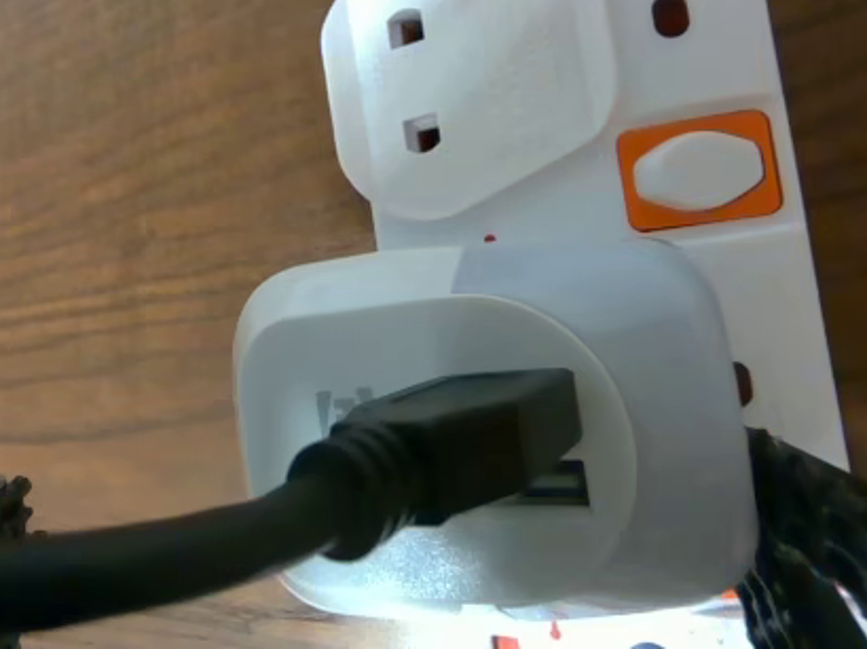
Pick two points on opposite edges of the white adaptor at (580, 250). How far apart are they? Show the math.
Real span ≈ 8.2 cm
Endpoints: (245, 308), (802, 213)
Span in pixels = √((802 - 245)² + (308 - 213)²) = 565 px
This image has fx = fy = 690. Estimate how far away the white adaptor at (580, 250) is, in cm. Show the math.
Distance = focal length × real span / span in pixels = 690 × 8.2 / 565 = 10.0 cm
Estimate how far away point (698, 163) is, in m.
0.10
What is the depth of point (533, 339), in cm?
7.6
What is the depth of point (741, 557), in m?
0.07
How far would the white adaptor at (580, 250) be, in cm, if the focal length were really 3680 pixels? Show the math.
Distance = focal length × real span / span in pixels = 3680 × 8.2 / 565 = 53.4 cm
